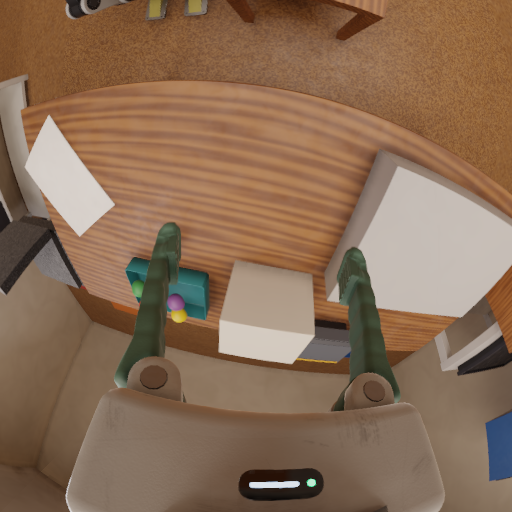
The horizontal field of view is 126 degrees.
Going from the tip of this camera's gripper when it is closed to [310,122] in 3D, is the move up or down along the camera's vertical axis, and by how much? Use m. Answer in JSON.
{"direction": "up", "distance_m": 0.198}

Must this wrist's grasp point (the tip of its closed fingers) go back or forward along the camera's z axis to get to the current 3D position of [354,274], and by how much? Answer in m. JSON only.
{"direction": "back", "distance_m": 0.036}

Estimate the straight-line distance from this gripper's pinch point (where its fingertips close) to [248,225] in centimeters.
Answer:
28.3

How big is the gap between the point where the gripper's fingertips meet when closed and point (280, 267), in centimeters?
35.0

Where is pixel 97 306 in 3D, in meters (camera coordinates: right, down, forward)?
(-2.155, 0.687, 2.596)

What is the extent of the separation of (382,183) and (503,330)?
1303 mm

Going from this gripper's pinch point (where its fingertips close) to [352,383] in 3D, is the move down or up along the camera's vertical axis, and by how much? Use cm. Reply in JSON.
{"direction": "down", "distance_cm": 4.9}

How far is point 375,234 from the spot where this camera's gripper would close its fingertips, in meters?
0.24

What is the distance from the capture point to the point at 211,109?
305 mm

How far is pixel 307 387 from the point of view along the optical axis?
114.10 inches

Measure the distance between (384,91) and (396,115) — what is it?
0.441 ft

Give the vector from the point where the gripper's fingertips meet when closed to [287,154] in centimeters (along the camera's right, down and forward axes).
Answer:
(4.5, -16.0, 16.9)

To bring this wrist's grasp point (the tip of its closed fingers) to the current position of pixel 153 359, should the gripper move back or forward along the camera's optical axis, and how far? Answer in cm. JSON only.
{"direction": "back", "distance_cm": 10.9}

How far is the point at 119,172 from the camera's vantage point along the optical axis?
394 mm

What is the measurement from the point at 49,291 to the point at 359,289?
128.78 inches

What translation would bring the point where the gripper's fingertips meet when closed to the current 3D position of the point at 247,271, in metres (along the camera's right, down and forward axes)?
(-0.024, 0.037, 0.325)

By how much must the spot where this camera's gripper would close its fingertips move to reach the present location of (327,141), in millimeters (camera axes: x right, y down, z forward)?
(106, -175, 143)

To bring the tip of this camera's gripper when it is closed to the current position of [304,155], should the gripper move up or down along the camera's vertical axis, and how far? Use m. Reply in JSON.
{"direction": "up", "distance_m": 0.158}

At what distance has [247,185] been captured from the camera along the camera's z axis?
393mm

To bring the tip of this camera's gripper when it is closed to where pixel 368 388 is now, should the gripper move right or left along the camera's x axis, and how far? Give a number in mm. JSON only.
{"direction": "right", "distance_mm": 35}
